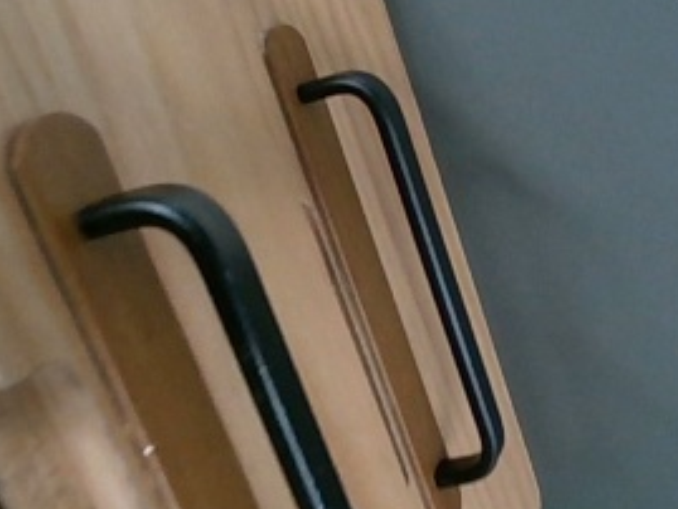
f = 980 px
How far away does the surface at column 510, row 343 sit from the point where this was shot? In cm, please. 50.6
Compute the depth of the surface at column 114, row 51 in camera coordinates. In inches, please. 10.2
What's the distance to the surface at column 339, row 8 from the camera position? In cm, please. 40.9
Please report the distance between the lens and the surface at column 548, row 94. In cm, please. 45.3
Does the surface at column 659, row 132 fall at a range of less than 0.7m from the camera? Yes
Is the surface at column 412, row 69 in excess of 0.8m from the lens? No
